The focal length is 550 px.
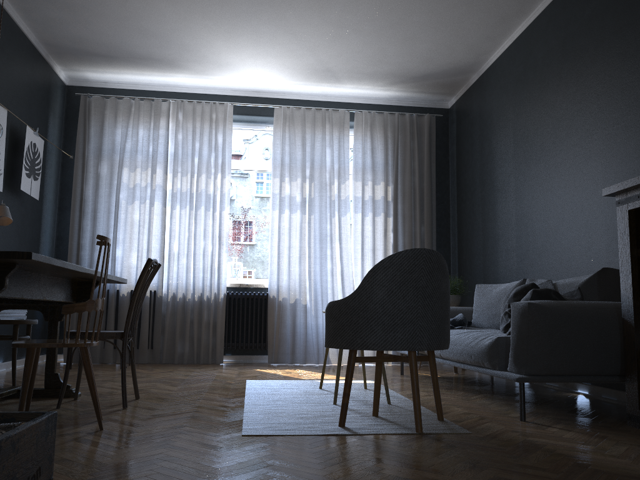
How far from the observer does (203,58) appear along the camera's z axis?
17.9 feet

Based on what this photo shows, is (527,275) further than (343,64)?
No

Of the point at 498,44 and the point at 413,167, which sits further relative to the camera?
the point at 413,167

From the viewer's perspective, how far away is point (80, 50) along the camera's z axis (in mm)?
5322

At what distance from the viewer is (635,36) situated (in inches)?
131

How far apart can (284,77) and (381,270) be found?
3.94m

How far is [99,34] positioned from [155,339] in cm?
294

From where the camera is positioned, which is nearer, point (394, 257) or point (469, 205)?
point (394, 257)

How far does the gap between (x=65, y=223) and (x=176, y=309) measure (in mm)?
1507

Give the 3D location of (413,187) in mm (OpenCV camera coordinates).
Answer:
(1037, -677, 6150)

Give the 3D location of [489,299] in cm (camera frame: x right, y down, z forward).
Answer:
(133, 40, 434)

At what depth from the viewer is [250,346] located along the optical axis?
580 cm

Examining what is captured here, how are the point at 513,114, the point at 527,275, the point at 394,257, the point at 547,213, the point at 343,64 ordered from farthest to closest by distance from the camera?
the point at 343,64 → the point at 513,114 → the point at 527,275 → the point at 547,213 → the point at 394,257

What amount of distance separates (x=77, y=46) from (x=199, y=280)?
2529 millimetres

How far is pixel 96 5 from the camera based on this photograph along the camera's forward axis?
4.53 meters

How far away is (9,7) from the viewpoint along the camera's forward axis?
4542 millimetres

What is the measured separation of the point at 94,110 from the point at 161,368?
2.79m

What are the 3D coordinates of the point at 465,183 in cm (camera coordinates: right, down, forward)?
(156, -70, 595)

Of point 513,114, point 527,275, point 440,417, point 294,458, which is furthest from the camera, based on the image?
point 513,114

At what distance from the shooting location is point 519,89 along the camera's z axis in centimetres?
477

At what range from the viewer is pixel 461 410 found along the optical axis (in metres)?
3.04

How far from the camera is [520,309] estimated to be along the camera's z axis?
2787 mm

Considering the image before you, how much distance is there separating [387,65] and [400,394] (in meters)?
3.39
